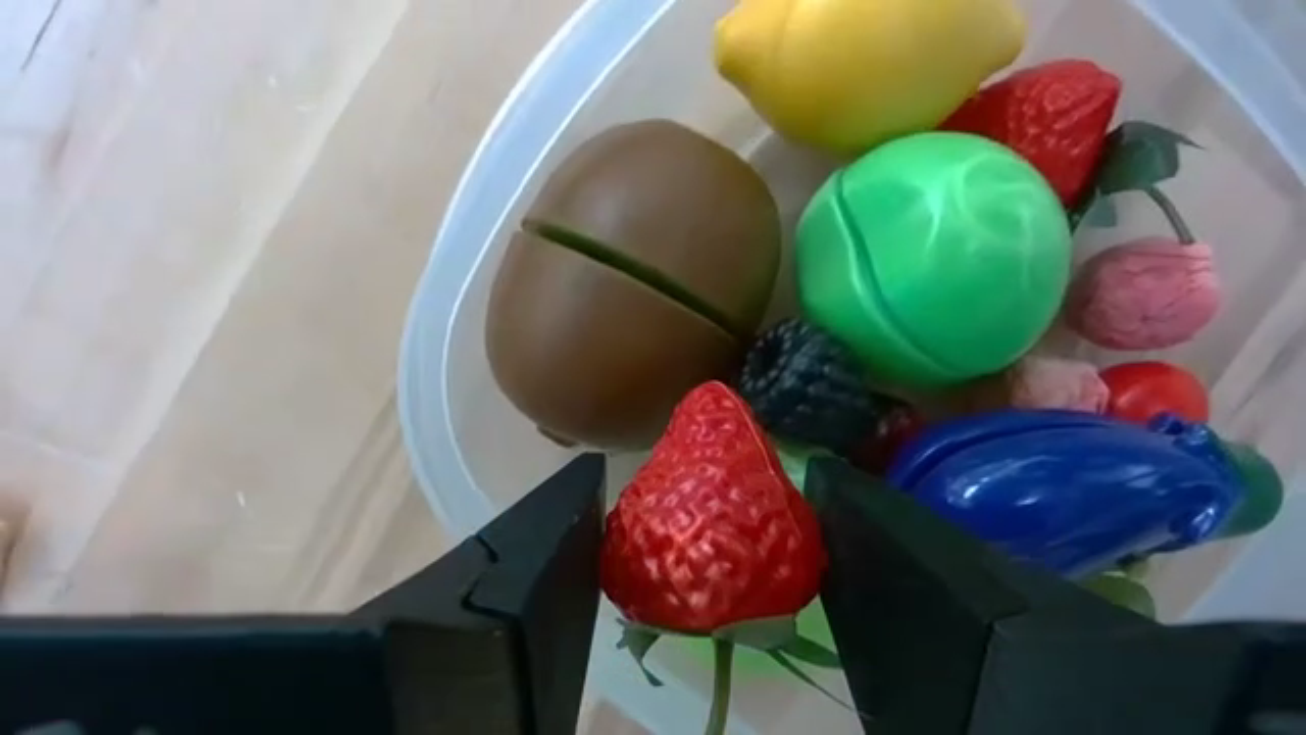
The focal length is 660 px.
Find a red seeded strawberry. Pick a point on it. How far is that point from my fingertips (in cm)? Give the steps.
Where the fingertips would meet: pixel (719, 489), depth ≈ 11.0 cm
Red seeded strawberry: pixel (1045, 111), depth ≈ 13.4 cm
Ahead = object depth - fingertip depth = 13.4 - 11.0 = 2.4 cm
Right of the fingertips ≈ 6.9 cm
Down from the fingertips ≈ -7.3 cm
Distance = √(ahead² + right² + down²) = √(2.4² + 6.9² + (-7.3)²) = 10.3 cm
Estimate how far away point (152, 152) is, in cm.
16.5
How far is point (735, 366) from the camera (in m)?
0.128
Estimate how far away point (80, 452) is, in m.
0.171
